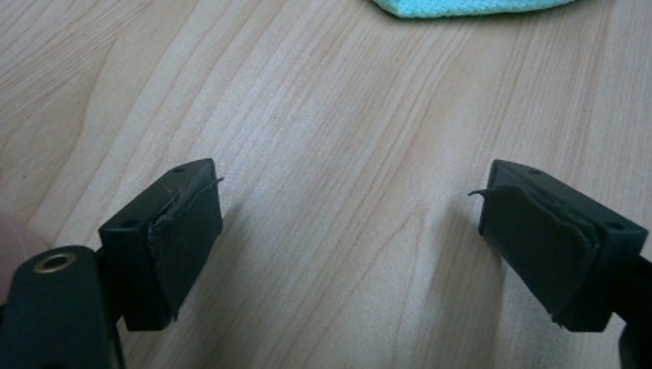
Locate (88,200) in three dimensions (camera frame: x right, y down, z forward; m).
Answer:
(-0.075, 0.005, 0.105)

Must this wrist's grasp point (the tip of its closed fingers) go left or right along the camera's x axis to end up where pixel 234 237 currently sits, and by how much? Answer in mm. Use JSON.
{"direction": "left", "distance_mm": 38}

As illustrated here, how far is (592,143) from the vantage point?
4.55 inches

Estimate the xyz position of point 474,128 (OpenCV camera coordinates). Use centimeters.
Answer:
(5.2, -2.0, 11.8)

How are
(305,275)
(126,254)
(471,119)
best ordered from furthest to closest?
1. (471,119)
2. (305,275)
3. (126,254)

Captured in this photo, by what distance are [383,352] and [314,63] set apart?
0.335ft

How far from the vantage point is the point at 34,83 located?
0.125 meters

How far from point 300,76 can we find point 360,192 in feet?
0.172

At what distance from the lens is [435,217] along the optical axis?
0.341 ft

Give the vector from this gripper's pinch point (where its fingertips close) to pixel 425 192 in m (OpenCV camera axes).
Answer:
(0.022, 0.001, -0.004)

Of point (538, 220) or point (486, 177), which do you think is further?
point (486, 177)

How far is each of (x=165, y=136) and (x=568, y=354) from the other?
138 mm

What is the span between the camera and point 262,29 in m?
0.137

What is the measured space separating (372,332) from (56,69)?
14.9 cm

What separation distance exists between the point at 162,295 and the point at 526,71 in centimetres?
14.3

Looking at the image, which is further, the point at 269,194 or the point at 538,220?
the point at 269,194

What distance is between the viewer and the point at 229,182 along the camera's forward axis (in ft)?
0.355

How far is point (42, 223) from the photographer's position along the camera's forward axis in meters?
0.102

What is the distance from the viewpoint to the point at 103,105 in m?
0.121

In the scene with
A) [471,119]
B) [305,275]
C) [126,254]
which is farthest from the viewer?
[471,119]

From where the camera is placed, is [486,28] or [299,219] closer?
[299,219]

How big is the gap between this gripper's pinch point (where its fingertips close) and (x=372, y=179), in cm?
0.7

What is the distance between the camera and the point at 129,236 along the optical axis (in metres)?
0.060

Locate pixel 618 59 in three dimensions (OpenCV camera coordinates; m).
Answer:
(0.116, -0.050, 0.132)

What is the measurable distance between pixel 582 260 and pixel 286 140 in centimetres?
8.6

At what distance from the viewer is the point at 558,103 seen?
4.82 inches

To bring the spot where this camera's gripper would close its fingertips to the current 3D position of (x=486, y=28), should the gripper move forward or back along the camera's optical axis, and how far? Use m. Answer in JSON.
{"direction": "forward", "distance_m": 0.026}
